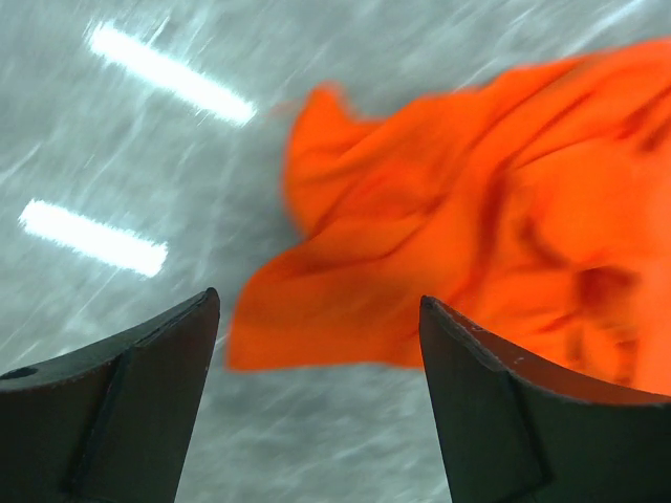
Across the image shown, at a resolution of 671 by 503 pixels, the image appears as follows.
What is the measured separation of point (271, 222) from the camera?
0.735 ft

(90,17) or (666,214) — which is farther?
(666,214)

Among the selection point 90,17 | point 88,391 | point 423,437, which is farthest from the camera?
point 423,437

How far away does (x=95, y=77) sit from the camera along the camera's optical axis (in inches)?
7.44

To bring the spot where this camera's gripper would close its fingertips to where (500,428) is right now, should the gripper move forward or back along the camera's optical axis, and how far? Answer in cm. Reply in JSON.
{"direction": "back", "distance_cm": 7.3}

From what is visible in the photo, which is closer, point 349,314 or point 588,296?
point 349,314

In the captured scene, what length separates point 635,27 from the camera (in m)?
0.258

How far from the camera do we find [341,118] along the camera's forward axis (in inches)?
8.11

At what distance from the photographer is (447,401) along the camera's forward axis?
113 millimetres

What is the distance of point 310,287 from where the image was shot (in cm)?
22.6

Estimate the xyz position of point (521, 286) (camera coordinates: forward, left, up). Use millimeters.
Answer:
(239, -110, -19)

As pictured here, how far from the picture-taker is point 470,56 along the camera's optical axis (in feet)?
0.765

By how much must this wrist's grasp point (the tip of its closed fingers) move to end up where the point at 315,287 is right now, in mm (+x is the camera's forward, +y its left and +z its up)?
(76, 4, -1)

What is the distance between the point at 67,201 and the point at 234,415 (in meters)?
0.147

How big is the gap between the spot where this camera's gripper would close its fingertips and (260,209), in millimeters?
89

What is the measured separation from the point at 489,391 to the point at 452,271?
0.487 ft

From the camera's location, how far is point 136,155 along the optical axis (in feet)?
0.657

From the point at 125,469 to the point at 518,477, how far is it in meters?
0.078

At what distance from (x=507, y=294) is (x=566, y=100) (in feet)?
0.381

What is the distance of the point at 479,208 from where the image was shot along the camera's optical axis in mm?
228

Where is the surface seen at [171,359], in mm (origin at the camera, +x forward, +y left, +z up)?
(108, 43, -28)

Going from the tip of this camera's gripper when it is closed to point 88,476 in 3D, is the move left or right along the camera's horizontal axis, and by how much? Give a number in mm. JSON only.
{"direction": "left", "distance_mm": 39}

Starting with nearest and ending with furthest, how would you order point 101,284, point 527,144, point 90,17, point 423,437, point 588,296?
point 90,17 → point 101,284 → point 527,144 → point 588,296 → point 423,437

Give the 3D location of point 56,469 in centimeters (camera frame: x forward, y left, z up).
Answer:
(6.7, 4.6, -3.5)

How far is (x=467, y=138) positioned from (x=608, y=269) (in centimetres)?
12.1

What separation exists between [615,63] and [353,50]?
0.508 ft

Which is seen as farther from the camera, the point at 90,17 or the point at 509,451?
the point at 90,17
